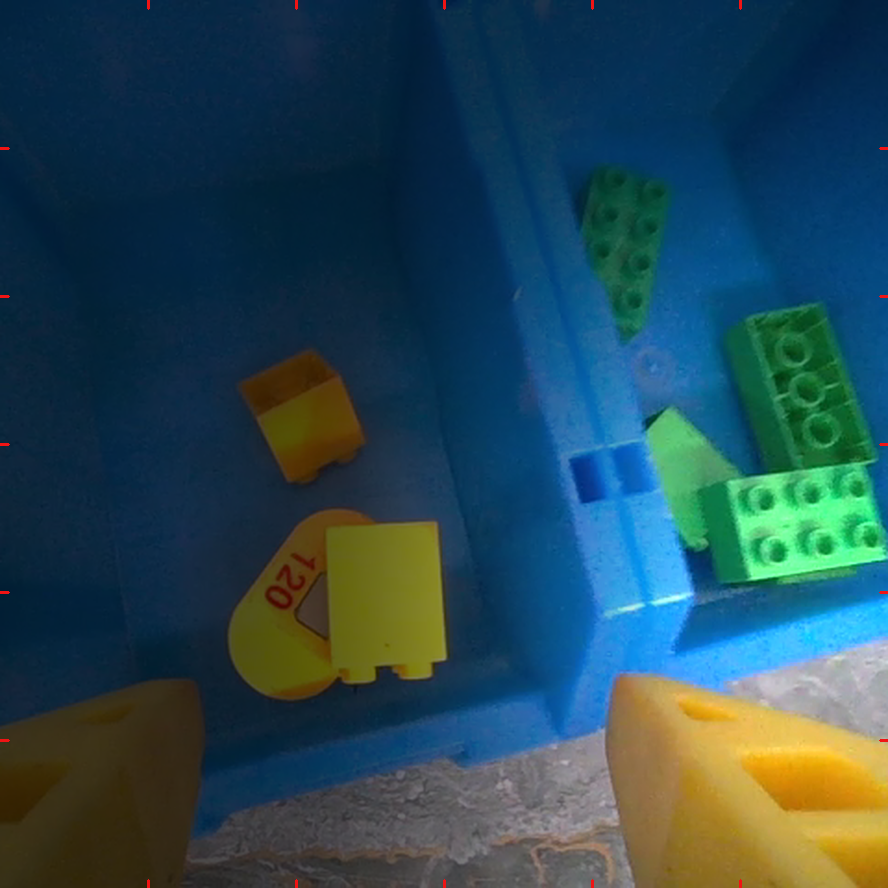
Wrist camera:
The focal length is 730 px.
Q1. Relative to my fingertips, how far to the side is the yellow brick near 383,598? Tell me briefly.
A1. Should be 0.005 m left.

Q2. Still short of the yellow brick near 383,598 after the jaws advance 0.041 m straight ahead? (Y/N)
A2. Y

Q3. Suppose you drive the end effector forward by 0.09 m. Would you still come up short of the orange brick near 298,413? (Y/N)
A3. Y

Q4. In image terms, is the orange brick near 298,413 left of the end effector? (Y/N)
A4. Y

